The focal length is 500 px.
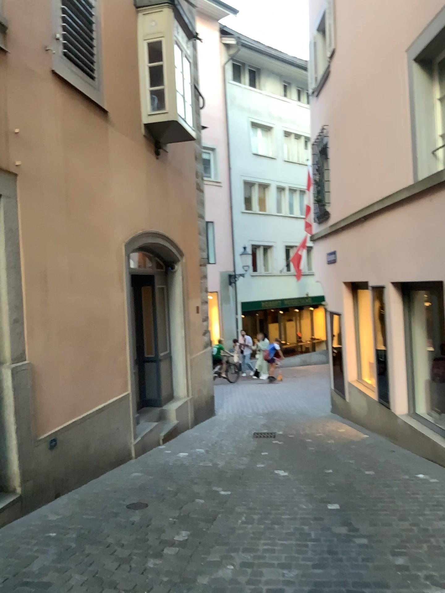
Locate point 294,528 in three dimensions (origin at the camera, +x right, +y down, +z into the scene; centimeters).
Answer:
(54, 175, 365)

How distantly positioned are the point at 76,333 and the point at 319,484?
279 cm

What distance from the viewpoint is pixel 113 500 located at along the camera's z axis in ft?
14.2

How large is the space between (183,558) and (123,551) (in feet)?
1.38

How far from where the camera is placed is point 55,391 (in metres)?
4.57

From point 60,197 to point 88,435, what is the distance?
2.37m

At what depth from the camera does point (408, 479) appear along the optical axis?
15.8 ft

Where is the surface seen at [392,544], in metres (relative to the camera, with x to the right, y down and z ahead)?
(1.13, 1.68, 3.29)

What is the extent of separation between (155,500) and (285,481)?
130 cm

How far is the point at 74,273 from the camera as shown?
4996 millimetres

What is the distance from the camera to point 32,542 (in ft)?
11.3

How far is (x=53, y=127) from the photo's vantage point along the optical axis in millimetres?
4730

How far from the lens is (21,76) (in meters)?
4.22

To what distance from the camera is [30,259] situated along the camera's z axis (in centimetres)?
428

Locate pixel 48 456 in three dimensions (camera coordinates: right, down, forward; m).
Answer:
(-1.52, 1.47, 4.38)

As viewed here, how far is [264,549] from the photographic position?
3291 millimetres
